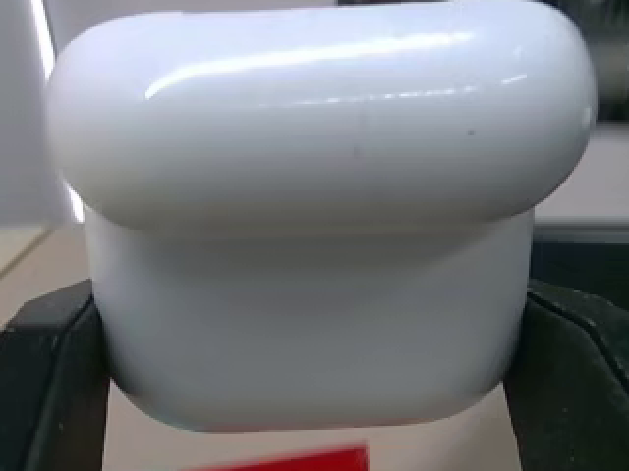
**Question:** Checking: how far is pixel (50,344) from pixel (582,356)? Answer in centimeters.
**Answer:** 5.2 centimeters

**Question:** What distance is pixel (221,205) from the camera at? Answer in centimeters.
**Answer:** 7.1 centimeters

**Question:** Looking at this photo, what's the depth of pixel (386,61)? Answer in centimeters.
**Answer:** 7.1 centimeters

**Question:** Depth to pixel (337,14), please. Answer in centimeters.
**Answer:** 7.5 centimeters

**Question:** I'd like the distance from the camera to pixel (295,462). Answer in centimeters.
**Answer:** 28.5 centimeters

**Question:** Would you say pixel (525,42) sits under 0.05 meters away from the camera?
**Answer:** no

